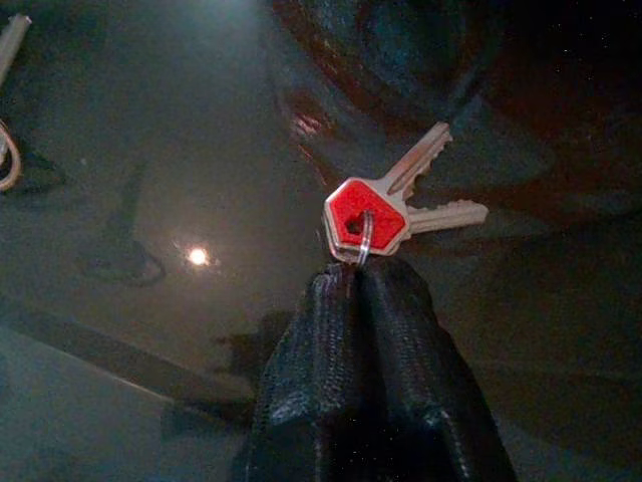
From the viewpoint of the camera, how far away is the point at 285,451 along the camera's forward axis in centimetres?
5.5

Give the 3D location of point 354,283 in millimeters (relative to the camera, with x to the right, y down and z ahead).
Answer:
(7, 10, 85)

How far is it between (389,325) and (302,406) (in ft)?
0.071

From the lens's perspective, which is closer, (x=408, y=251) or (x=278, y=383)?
(x=278, y=383)

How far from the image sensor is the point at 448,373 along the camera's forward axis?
2.43 inches

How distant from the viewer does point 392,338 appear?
6.8cm

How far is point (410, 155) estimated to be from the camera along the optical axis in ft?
0.399

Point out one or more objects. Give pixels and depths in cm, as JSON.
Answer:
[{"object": "red-headed silver keys", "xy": [386, 213], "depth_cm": 11.0}]

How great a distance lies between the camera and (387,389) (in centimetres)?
6.2

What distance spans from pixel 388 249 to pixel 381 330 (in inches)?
1.55

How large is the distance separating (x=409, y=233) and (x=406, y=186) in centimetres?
1.4

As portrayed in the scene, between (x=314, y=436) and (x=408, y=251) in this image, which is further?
(x=408, y=251)

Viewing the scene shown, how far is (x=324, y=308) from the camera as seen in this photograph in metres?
0.074

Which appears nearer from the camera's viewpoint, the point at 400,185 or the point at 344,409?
the point at 344,409

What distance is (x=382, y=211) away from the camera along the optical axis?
0.109 m

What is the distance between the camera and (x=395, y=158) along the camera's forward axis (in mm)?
131

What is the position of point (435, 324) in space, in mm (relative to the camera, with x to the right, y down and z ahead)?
(20, 16, 73)
